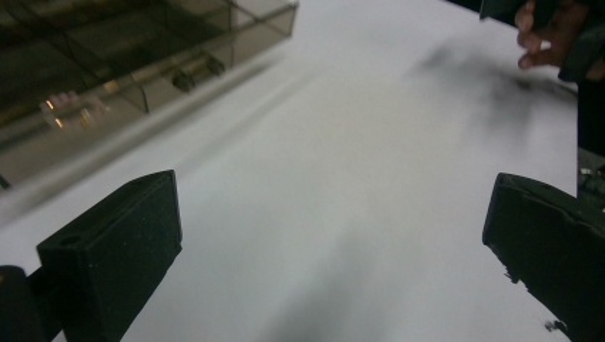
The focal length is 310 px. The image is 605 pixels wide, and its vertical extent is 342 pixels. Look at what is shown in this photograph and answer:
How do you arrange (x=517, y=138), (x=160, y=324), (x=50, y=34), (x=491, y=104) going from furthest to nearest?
1. (x=491, y=104)
2. (x=517, y=138)
3. (x=50, y=34)
4. (x=160, y=324)

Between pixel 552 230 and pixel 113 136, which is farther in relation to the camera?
pixel 113 136

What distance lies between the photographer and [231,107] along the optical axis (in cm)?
24.6

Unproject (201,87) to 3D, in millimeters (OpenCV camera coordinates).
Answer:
(-83, -70, 256)

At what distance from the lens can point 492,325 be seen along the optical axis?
0.173 m

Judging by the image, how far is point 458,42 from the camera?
0.405m

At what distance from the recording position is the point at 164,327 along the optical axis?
0.471 feet

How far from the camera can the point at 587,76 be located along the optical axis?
0.324m

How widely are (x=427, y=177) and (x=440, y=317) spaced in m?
0.103

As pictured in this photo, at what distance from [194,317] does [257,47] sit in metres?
0.186

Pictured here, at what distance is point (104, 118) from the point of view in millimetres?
156

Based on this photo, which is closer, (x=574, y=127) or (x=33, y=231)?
(x=33, y=231)

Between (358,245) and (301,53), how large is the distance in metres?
0.213

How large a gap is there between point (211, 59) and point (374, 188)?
0.138 meters

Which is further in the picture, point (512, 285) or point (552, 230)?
point (512, 285)

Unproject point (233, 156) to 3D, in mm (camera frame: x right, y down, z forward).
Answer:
(-48, -11, 216)

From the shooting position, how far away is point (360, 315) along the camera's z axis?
0.536 ft

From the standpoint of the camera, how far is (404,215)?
20.9cm

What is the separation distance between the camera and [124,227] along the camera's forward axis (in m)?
0.064

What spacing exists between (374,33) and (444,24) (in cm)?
13.1

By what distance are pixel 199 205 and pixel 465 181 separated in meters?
0.199

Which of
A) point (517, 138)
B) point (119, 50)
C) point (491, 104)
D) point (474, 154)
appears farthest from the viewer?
point (491, 104)

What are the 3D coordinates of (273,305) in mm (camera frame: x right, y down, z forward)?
(-15, 69, 158)
